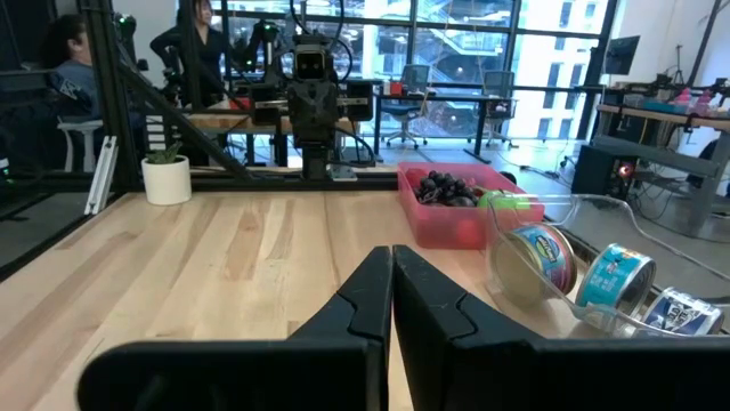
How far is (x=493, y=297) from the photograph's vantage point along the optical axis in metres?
0.428

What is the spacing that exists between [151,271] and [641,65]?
5082 millimetres

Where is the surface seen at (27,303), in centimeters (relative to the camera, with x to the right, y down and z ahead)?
(-34.5, 10.3, 38.0)

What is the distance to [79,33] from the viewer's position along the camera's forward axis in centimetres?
189.8

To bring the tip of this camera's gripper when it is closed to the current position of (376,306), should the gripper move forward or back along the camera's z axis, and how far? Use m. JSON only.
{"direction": "back", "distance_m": 0.039}

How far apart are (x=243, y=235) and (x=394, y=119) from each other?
4365 mm

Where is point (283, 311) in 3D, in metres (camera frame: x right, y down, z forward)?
(-0.083, 0.113, 0.389)

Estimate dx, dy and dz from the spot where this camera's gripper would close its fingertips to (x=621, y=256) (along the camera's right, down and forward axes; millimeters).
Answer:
(232, 31, 238)

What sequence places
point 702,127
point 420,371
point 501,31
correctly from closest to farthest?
point 420,371 → point 702,127 → point 501,31

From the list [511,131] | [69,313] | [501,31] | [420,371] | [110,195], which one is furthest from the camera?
[511,131]

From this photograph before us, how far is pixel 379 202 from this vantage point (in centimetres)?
71.5

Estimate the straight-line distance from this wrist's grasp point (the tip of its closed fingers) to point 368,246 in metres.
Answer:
0.431

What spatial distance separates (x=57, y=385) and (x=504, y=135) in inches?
203.78

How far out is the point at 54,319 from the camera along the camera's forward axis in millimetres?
359

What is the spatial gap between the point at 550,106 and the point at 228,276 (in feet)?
17.080

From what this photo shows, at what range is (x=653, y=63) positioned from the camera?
13.025ft

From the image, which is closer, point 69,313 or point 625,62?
point 69,313

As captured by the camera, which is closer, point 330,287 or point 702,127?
point 330,287

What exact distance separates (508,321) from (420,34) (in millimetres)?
4852

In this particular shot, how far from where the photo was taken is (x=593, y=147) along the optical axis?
338.7 centimetres

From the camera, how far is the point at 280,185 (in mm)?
748

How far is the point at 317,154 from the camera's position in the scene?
0.742 meters

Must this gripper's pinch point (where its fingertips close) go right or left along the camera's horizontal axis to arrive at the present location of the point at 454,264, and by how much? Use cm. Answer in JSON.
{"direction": "right", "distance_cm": 11.2}

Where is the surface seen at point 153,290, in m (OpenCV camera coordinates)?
(-0.234, 0.097, 0.412)

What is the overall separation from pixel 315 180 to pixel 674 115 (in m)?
3.279

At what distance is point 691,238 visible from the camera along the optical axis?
270.2cm
